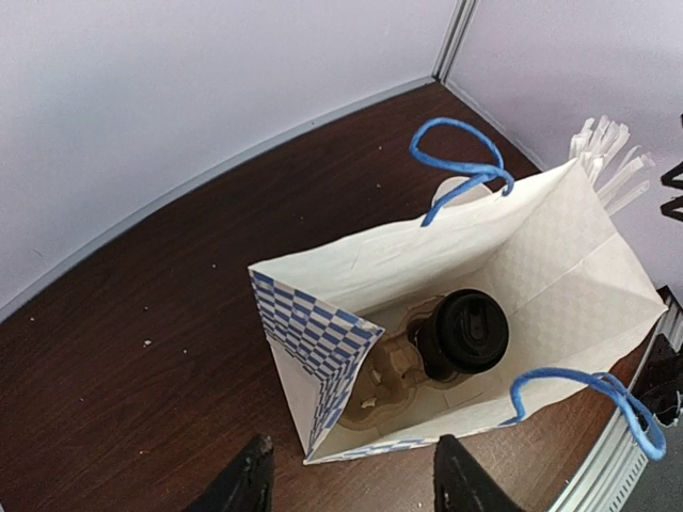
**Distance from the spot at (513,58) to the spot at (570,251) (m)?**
Looks like 0.536 meters.

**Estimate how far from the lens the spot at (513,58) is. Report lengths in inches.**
23.5 inches from the camera.

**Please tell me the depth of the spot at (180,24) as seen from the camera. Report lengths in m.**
Approximately 0.319 meters.

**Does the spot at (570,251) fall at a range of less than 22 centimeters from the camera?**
No

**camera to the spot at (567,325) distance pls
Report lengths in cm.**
It's roughly 31.1 centimeters from the lens.

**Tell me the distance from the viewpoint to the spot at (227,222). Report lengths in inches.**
The depth is 19.6 inches.

